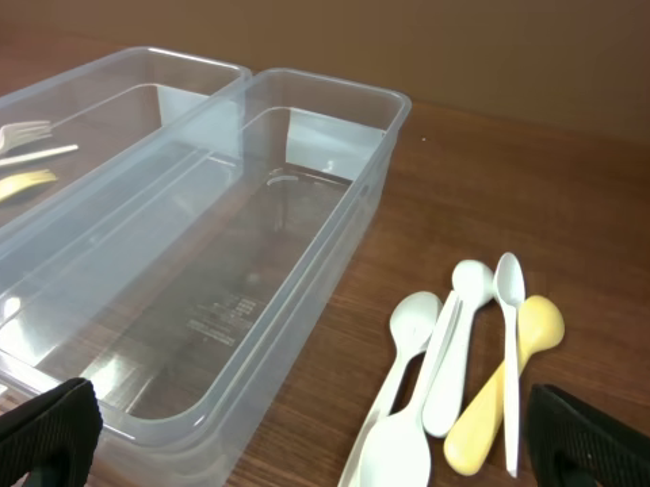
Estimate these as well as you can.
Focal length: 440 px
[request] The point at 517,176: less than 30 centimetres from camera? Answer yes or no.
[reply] No.
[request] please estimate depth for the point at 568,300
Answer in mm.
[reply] Approx. 334 millimetres.
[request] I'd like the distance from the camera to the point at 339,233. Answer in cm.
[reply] Approx. 26.5 centimetres.
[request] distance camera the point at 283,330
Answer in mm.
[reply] Approx. 226 millimetres.
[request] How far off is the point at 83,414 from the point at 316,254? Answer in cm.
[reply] Approx. 14.7 centimetres.
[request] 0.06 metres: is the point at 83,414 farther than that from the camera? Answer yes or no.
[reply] Yes.
